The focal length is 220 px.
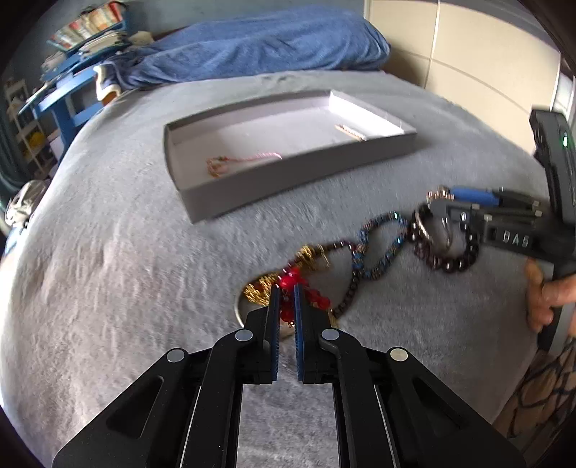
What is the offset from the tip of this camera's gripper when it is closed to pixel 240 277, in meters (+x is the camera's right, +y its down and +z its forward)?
(-0.031, -0.008, 0.014)

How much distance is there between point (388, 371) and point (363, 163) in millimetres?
212

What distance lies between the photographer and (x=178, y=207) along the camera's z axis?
7.45 inches

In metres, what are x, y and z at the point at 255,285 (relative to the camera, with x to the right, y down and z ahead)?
(-0.021, 0.030, 0.140)

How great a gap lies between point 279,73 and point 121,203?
791 mm

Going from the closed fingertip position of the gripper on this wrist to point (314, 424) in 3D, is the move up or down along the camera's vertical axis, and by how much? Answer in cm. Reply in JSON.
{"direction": "down", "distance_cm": 6.1}

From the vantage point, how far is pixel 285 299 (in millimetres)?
119

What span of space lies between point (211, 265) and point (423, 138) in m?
0.38

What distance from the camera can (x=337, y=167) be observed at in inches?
8.16

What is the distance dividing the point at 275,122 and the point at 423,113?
1.304 feet

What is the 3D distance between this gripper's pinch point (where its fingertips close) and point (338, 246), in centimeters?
5.5

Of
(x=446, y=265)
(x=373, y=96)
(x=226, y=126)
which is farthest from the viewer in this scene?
(x=373, y=96)

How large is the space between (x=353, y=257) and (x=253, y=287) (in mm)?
71

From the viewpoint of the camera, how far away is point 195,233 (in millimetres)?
168

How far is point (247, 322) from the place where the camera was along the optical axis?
90 mm

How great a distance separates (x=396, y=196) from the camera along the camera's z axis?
198mm

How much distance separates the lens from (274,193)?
0.641 feet

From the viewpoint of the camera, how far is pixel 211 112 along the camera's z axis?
269 millimetres

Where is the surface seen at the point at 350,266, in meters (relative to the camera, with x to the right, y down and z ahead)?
(0.043, 0.020, 0.149)

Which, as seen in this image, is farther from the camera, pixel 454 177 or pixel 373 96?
pixel 373 96

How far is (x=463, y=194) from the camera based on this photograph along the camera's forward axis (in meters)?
0.18

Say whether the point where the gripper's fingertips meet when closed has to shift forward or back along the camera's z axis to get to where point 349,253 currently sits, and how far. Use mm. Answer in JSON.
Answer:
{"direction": "forward", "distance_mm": 26}

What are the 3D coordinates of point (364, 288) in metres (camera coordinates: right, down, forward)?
(0.050, 0.033, 0.138)

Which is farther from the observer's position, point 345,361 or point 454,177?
point 454,177

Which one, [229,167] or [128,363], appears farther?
[229,167]

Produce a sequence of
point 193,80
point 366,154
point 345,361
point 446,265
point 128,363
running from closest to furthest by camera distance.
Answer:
point 345,361 < point 128,363 < point 446,265 < point 366,154 < point 193,80

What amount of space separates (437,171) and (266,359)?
29.7 centimetres
